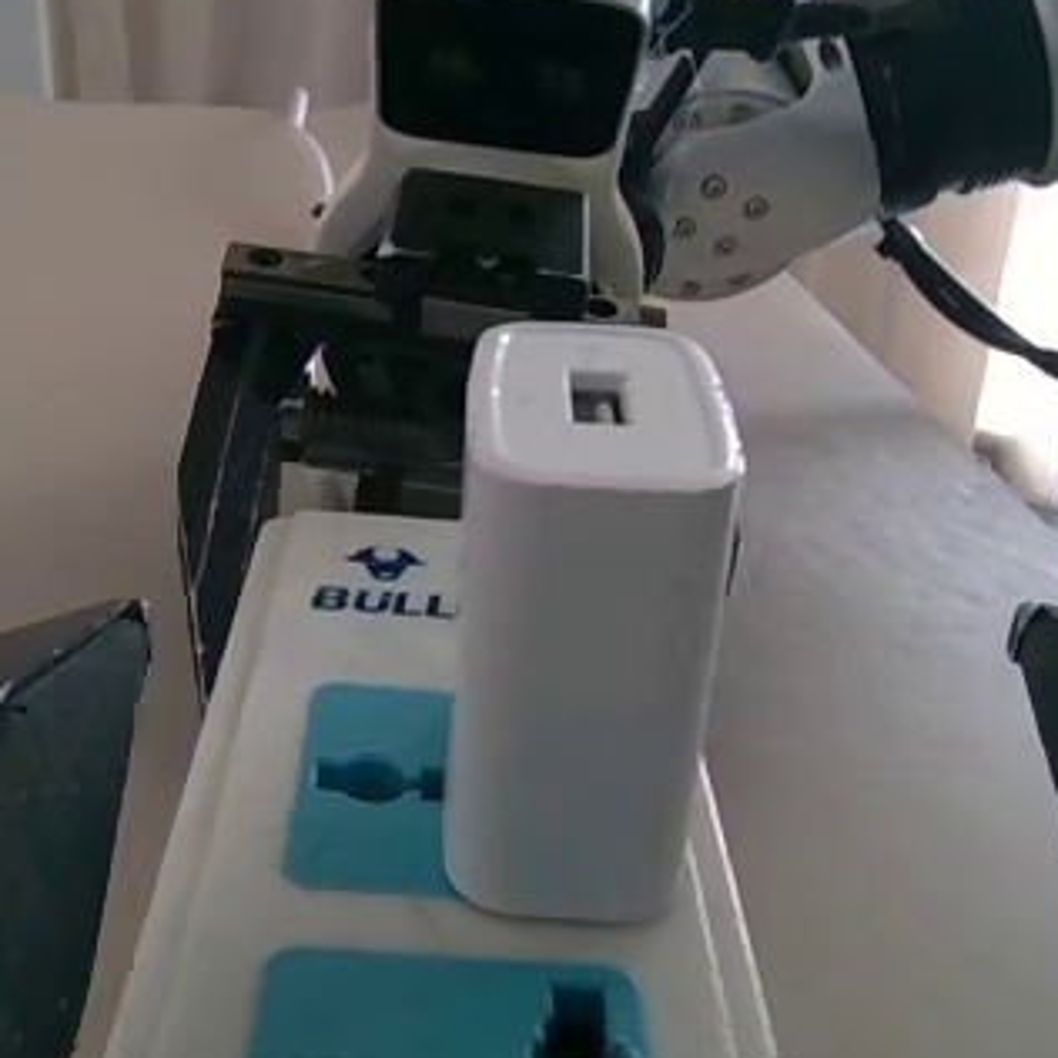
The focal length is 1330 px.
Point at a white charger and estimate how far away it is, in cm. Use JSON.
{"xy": [577, 828], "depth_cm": 10.6}
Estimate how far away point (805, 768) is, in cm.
23.0
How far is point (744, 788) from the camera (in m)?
0.223
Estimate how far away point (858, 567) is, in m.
0.297
